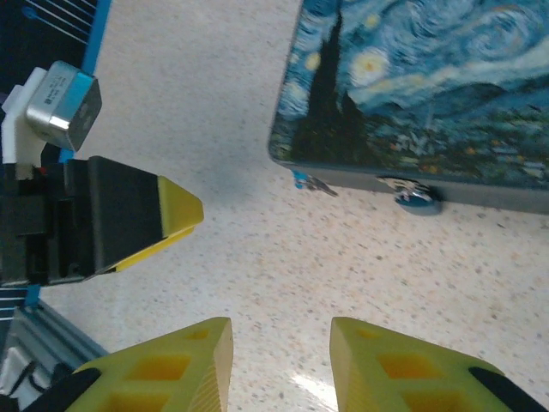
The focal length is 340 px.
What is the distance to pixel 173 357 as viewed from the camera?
0.071 meters

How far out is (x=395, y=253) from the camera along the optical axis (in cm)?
23.7

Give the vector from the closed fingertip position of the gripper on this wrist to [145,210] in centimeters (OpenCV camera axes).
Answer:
(-7.1, -3.4, 8.5)

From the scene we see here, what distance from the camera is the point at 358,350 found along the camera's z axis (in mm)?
70

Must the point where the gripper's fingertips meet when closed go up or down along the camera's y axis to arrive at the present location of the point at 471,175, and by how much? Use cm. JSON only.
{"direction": "up", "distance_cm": 5.0}

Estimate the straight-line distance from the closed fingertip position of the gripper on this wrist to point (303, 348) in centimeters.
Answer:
19.0

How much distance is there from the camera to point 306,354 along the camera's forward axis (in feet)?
0.863

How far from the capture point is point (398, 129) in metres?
0.174

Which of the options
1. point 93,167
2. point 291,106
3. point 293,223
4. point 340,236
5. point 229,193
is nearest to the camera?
point 93,167

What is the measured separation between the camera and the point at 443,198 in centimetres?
21.4

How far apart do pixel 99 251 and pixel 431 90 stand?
184mm

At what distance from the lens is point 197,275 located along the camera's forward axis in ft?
1.146

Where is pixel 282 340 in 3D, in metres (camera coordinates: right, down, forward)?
(0.006, 0.109, 0.278)

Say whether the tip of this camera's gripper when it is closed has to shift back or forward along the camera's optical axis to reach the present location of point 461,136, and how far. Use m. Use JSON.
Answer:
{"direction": "forward", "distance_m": 0.063}

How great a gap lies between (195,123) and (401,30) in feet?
0.886

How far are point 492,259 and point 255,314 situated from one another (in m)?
0.189

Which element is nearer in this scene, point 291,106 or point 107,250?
point 107,250

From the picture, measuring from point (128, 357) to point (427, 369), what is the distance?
61 millimetres

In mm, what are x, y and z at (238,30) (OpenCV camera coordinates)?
(-42, -204, 380)

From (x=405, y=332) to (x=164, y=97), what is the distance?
39.7 cm

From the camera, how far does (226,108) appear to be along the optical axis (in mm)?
369

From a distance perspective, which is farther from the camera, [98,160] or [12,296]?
[12,296]

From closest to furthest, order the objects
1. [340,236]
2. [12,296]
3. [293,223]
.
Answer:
[340,236], [293,223], [12,296]

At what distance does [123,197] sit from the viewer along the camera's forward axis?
175mm

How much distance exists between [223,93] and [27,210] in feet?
0.861

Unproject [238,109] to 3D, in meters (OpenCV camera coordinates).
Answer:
(-0.040, -0.106, 0.357)

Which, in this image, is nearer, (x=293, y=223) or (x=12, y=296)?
(x=293, y=223)
